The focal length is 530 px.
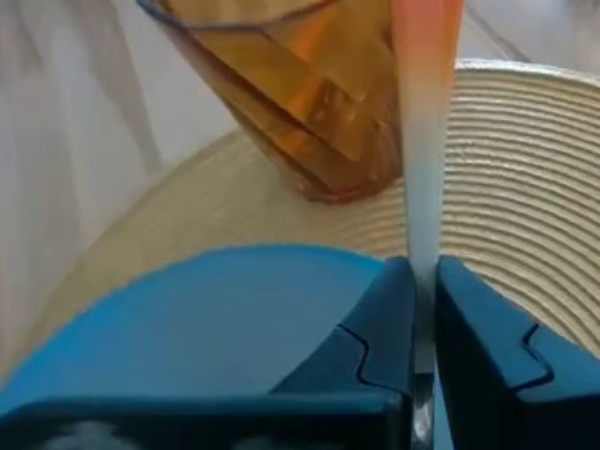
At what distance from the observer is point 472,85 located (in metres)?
0.251

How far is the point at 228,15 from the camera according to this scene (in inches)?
7.75

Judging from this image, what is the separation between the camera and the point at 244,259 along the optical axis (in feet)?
0.557

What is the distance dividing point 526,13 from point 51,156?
272 millimetres

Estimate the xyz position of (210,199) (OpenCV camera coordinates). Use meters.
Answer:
(-0.041, -0.013, 0.263)

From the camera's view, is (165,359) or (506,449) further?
(165,359)

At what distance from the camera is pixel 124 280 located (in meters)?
0.254

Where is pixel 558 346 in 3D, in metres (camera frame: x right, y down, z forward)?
(0.034, 0.016, 0.066)

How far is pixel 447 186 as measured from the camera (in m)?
0.229

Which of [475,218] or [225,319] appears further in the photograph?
[475,218]

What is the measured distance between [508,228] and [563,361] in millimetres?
159

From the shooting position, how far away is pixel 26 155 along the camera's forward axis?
0.320 m

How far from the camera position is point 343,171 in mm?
214

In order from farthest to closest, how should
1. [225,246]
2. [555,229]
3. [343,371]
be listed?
[225,246] > [555,229] > [343,371]

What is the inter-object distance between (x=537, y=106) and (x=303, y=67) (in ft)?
0.446

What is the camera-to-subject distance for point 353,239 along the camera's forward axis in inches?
9.07

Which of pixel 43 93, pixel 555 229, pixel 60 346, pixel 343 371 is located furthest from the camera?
pixel 43 93

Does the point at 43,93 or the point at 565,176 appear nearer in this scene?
the point at 565,176

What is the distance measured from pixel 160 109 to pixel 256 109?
0.482ft

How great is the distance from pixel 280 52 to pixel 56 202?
192 mm

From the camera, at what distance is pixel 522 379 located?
6.0cm

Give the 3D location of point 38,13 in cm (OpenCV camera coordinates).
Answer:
(-18.0, -14.8, 39.3)
